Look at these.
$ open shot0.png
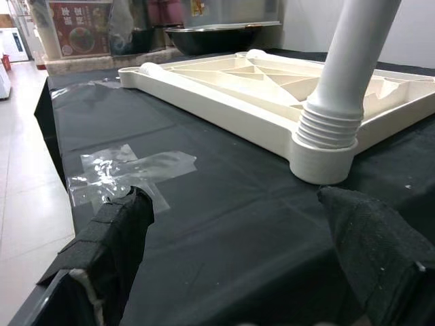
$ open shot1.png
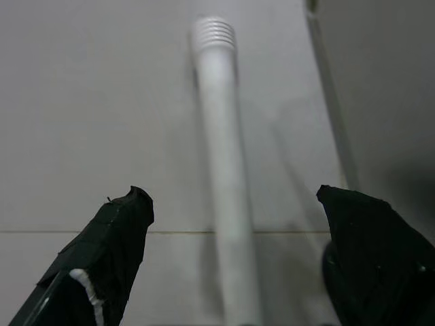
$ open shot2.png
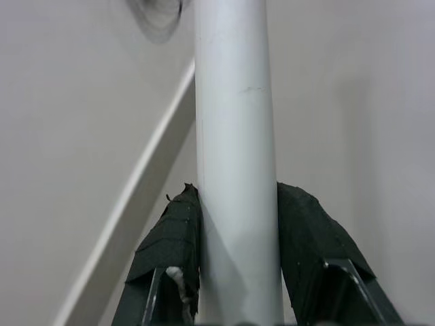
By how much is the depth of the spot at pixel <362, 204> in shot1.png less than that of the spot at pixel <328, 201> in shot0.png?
0.020m
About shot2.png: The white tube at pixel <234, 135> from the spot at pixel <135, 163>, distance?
~0.543m
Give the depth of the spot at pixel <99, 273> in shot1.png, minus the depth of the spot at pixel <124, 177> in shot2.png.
-0.514m
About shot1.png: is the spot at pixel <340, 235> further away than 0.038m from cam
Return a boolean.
true
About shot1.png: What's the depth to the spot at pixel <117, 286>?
~0.071m
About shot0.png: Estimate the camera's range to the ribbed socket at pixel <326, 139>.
~0.214m
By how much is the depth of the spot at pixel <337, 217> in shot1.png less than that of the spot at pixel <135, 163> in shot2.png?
0.509m
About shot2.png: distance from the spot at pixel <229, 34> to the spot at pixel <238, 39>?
~0.003m
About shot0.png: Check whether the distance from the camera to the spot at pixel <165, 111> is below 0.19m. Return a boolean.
false
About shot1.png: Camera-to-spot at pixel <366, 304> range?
~0.071m
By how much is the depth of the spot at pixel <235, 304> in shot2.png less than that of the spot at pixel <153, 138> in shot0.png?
0.253m
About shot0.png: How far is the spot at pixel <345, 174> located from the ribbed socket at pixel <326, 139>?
~0.038m
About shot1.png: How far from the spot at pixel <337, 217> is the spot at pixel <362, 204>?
~0.013m
